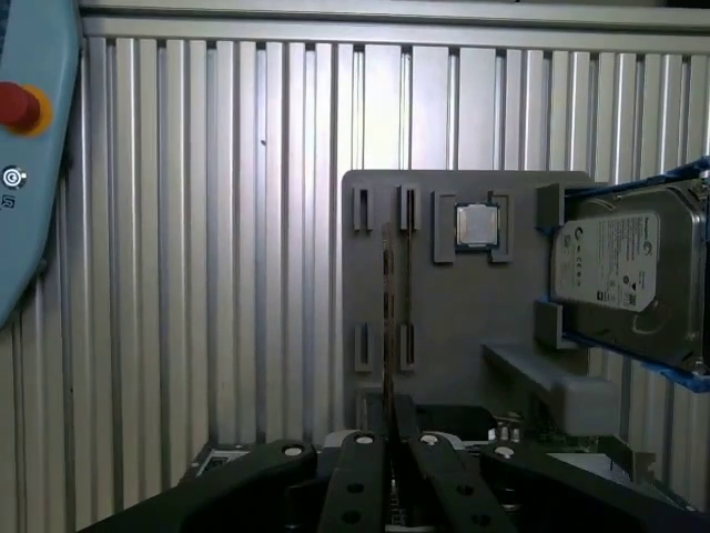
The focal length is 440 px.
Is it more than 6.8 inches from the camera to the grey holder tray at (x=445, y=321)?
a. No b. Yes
b. Yes

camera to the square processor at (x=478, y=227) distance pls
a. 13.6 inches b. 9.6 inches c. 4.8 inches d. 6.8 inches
a. 13.6 inches

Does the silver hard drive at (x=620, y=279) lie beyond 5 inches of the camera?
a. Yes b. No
a. Yes

